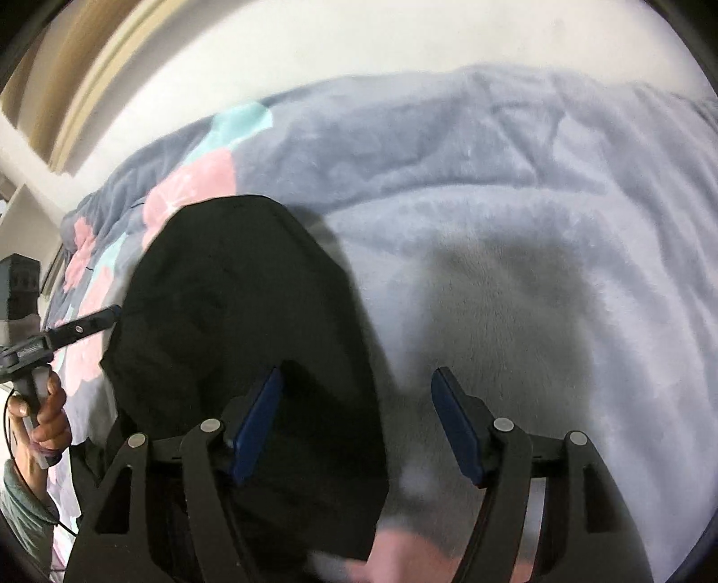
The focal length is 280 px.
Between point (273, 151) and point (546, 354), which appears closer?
point (546, 354)

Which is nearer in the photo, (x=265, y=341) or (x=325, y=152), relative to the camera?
(x=265, y=341)

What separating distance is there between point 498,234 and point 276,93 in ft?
1.01

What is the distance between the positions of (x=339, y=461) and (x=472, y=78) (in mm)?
278

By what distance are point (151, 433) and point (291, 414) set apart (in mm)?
86

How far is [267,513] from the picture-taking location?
91 mm

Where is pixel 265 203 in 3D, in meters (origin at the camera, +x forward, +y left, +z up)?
(0.172, 0.063, 0.063)

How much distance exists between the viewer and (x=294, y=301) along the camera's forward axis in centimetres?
14.2

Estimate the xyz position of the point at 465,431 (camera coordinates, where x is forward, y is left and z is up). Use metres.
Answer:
(0.075, -0.033, -0.042)

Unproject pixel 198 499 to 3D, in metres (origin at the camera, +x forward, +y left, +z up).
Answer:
(0.043, 0.037, -0.047)

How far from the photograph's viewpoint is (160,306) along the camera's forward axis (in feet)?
0.46

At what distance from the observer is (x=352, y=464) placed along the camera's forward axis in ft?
0.36

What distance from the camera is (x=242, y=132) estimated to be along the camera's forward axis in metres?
0.25

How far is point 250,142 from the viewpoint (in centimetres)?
22.8

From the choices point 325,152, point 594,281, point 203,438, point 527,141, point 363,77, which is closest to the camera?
point 203,438

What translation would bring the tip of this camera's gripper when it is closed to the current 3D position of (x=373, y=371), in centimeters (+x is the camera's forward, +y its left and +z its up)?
(0.9, -0.6, -0.2)

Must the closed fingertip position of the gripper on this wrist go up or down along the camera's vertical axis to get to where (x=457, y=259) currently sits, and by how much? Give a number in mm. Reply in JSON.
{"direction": "up", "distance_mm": 57}

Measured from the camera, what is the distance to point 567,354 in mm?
104

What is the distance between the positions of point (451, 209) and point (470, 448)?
138 mm

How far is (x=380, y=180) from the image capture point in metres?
0.19

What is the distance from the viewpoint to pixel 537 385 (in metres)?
0.10

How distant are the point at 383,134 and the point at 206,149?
9.13 inches

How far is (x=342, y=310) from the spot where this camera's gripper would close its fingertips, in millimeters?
36

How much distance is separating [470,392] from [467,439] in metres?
0.05

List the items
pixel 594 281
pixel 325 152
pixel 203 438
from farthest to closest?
pixel 325 152, pixel 594 281, pixel 203 438

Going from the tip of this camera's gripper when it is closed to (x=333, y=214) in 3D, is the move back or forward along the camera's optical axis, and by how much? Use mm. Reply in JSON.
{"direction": "forward", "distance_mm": 62}
